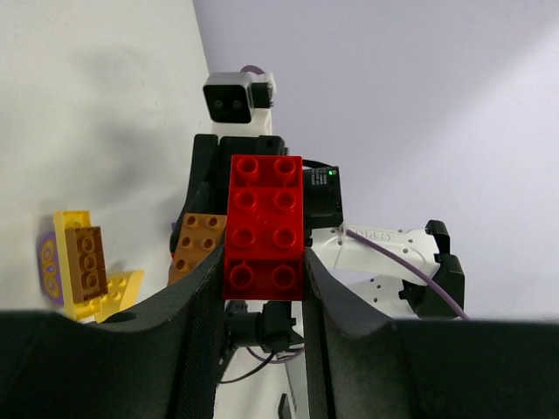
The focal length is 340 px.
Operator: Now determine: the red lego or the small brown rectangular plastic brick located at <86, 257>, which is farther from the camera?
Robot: The small brown rectangular plastic brick, by depth.
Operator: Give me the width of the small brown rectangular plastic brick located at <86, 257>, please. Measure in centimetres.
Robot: 3.1 centimeters, roughly.
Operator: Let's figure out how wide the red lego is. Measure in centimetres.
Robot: That'd be about 3.0 centimeters.
